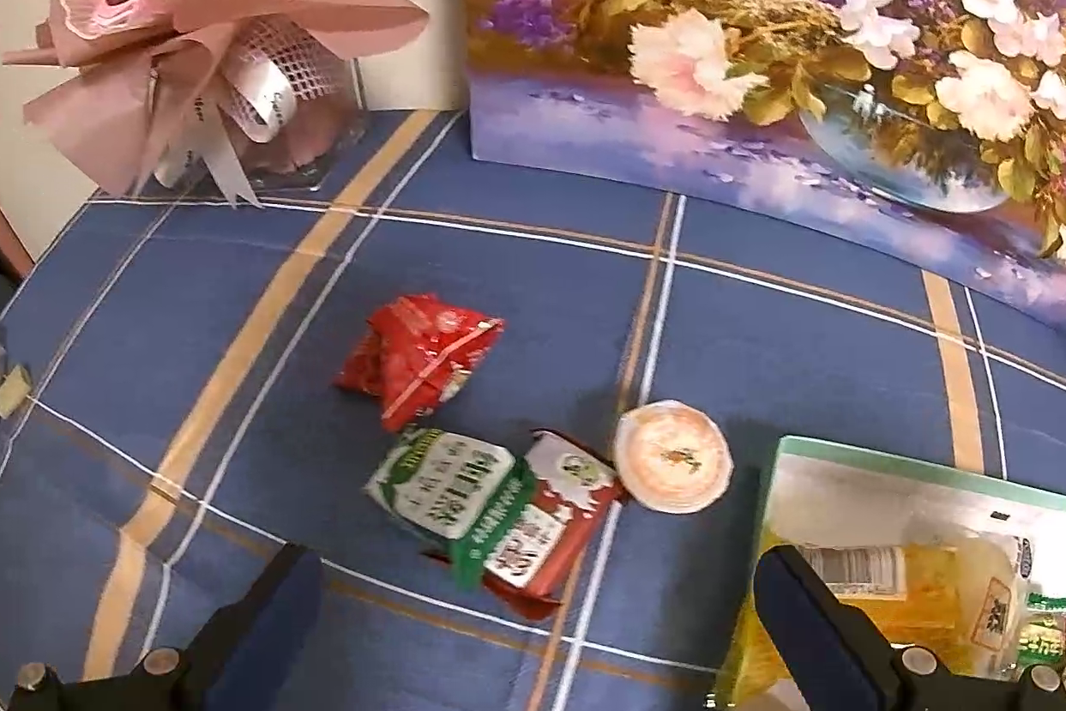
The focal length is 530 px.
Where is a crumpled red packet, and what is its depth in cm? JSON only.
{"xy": [418, 361], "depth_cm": 22.5}
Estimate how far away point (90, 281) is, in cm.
34.1
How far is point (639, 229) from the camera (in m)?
0.322
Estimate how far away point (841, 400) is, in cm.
25.2
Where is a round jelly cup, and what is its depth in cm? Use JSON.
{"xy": [673, 456], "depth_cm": 20.3}
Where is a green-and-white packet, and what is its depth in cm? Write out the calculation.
Position in the image: (447, 492)
Edge pixels: (421, 535), (483, 442)
Apparent size = sqrt((483 - 421)**2 + (535 - 442)**2) = 112 px
Real size ~ 4.3 cm
Depth = focal length * real size / apparent size = 530 * 4.3 / 112 = 20.3 cm
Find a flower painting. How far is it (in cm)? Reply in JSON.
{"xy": [837, 27], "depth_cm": 21.6}
